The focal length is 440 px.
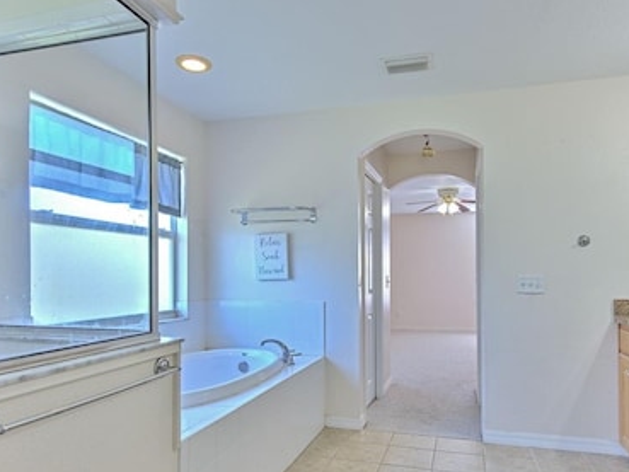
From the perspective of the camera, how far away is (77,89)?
6.64 ft

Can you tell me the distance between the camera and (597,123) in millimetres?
2854

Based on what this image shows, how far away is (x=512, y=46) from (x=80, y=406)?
260cm

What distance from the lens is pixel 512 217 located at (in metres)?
2.97

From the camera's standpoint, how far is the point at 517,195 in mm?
2970

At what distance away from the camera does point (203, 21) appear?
2268 mm

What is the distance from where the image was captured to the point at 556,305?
2.82 metres

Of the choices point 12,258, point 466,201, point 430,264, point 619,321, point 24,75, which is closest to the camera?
point 12,258

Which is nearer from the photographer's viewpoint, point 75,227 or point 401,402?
point 75,227

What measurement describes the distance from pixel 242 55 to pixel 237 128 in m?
1.09

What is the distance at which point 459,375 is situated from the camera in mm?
4875

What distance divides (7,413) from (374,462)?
215 centimetres

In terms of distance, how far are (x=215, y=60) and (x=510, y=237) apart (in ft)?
7.09

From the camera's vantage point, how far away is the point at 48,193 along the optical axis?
1.59 m

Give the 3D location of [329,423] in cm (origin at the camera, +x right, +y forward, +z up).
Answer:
(12, 324, -144)

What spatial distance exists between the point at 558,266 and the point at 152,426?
2596 mm

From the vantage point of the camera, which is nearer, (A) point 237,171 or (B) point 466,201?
(A) point 237,171

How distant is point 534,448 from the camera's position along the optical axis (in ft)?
9.02

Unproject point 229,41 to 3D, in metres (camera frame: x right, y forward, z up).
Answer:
(-0.43, 2.45, 1.00)

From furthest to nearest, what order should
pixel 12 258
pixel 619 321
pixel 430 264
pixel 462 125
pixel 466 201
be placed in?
pixel 430 264 > pixel 466 201 > pixel 462 125 > pixel 619 321 > pixel 12 258

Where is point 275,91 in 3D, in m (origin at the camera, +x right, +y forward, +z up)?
(-0.25, 3.10, 0.95)

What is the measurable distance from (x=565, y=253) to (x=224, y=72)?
2449 millimetres

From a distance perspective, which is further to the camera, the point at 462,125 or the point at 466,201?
the point at 466,201
